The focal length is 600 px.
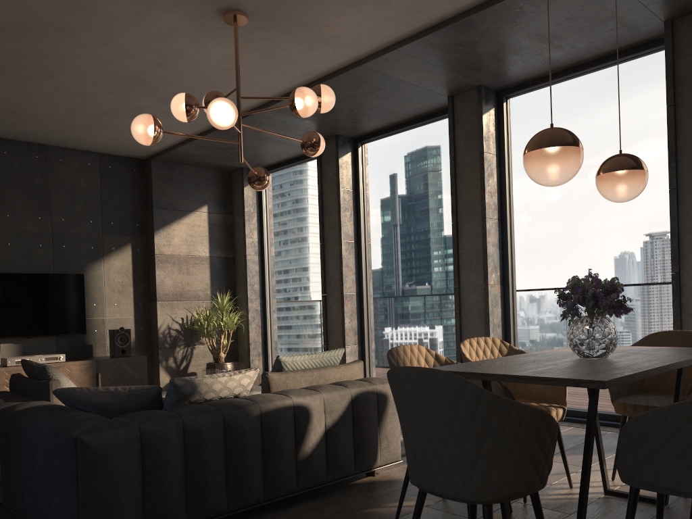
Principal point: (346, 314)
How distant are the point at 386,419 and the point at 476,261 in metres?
2.43

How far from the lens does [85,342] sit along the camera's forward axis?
7189mm

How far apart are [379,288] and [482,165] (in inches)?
76.3

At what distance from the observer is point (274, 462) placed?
3011 mm

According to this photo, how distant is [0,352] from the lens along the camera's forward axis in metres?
6.56

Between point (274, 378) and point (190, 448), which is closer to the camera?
point (190, 448)

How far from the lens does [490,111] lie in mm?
5481

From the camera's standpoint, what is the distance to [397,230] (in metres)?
6.56

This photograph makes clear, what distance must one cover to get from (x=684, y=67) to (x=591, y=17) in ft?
2.45

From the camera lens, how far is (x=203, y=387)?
2.97 metres

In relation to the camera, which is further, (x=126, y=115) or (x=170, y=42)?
(x=126, y=115)

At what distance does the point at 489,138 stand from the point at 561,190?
0.82 metres

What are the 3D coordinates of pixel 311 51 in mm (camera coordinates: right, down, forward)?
(-273, -2059, 4681)

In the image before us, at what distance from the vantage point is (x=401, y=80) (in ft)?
17.1

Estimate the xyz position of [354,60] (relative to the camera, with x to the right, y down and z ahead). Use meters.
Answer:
(0.07, -2.07, 4.87)

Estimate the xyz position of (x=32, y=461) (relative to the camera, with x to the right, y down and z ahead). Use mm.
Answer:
(-1429, 669, 2716)

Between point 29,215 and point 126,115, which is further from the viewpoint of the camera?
point 29,215

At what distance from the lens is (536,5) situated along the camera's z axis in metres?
3.97

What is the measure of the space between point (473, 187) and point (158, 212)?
13.7ft

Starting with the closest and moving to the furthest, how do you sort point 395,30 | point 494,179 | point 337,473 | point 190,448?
point 190,448, point 337,473, point 395,30, point 494,179

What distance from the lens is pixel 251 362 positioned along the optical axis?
8190 mm

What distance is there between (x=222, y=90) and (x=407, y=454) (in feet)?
14.4

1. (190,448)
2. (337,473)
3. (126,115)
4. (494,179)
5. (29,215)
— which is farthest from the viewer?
(29,215)
